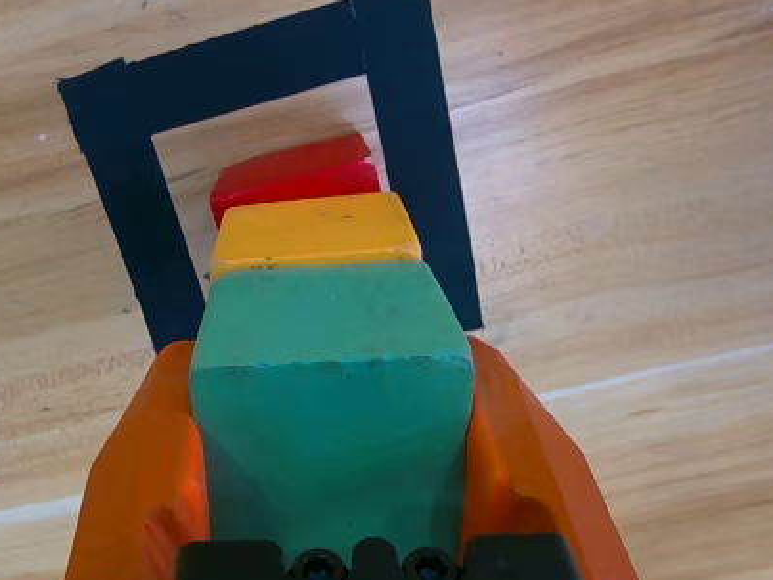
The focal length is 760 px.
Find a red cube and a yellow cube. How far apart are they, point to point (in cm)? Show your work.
Red cube: pixel (331, 165), depth ≈ 18.0 cm
Yellow cube: pixel (366, 226), depth ≈ 15.1 cm
Difference in the image plane ≈ 1.9 cm
Depth difference = 18.0 - 15.1 = 2.9 cm
Distance = sqrt(difference in the image plane^2 + depth difference^2) = sqrt(1.9^2 + 2.9^2) = 3.5 cm
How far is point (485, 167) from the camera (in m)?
0.214
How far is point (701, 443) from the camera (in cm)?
24.8
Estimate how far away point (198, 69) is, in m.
0.205
